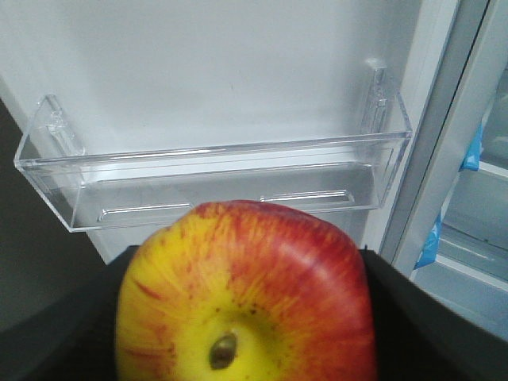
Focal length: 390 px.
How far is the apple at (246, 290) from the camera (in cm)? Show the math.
Physical span ≈ 5.8 cm
Endpoints: (120, 290), (367, 290)
Span in pixels = 367 - 120 = 247 px
Distance = focal length · physical span / span in pixels = 390 · 5.8 / 247 = 9.2 cm
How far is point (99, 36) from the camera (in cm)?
27.8
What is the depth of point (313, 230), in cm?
9.5
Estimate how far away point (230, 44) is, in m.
0.287
